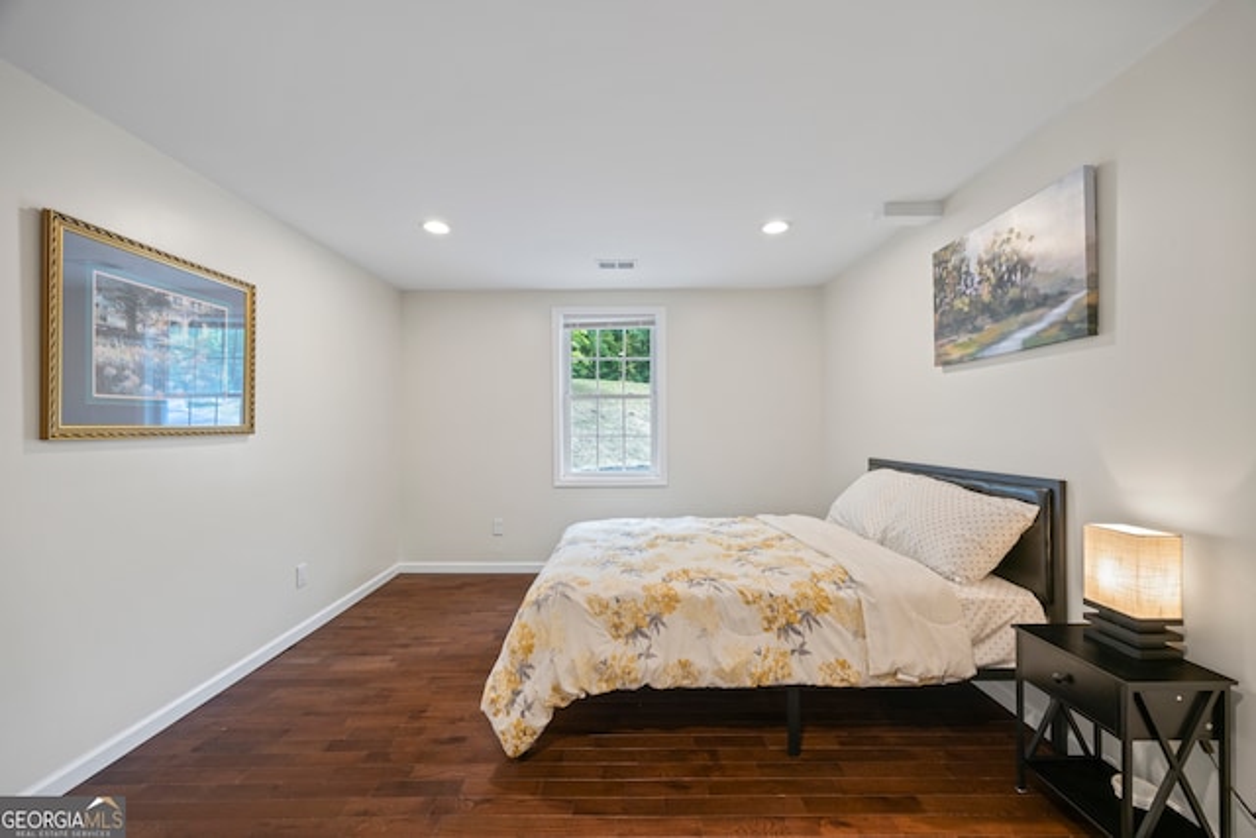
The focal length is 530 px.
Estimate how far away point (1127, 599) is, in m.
1.564
